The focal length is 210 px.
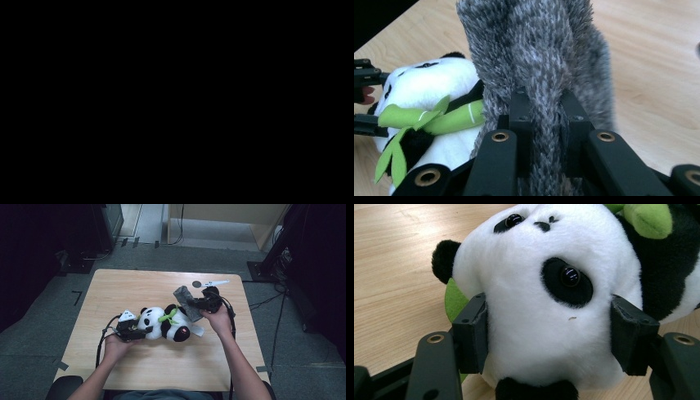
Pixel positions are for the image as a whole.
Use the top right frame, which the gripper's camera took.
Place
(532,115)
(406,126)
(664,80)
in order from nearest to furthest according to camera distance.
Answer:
(532,115) → (406,126) → (664,80)

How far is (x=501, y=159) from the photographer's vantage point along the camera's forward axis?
0.06m

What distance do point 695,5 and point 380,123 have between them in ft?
1.30

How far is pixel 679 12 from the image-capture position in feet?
0.92

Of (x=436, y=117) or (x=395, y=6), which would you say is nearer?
(x=436, y=117)

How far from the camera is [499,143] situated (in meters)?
0.07

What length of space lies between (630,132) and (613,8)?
195 millimetres

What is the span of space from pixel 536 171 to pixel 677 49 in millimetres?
268

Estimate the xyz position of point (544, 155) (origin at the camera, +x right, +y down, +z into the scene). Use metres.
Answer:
(0.007, 0.022, 0.081)

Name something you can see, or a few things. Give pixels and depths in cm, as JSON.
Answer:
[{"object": "cloth", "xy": [536, 39], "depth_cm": 9.1}, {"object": "panda", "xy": [433, 84], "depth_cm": 18.8}]

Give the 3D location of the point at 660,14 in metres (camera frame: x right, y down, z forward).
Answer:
(0.186, -0.118, 0.288)

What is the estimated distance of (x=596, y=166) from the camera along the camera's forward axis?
6.4 centimetres

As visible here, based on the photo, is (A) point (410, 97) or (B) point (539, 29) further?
(A) point (410, 97)

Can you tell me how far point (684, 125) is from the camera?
0.21 metres

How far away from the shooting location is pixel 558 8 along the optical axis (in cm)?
9.1

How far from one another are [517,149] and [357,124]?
200mm

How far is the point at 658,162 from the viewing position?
0.20 metres

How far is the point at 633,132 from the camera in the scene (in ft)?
0.73
